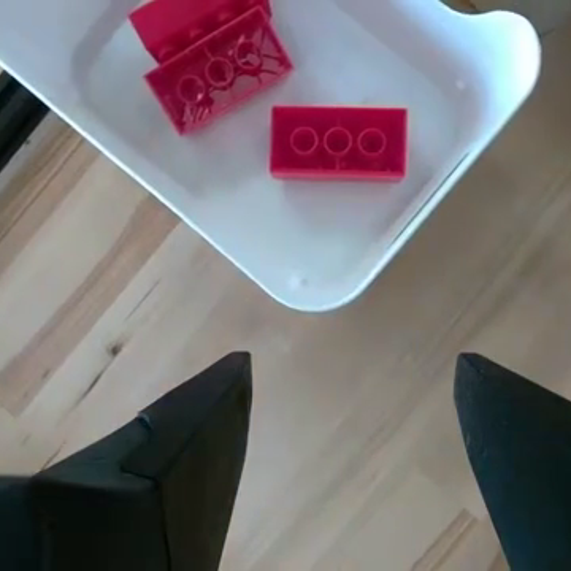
- If columns are counted from the image's right edge, is the small red rectangular plastic brick seen at 175,34's column number minus the red block seen at 340,143's positive or negative?
A. positive
B. negative
- A.
- A tight bounding box around the small red rectangular plastic brick seen at 175,34 must grow to also include the red block seen at 340,143. Which side edge has to be pushed outward, the right or left one?
A. left
B. right
- B.
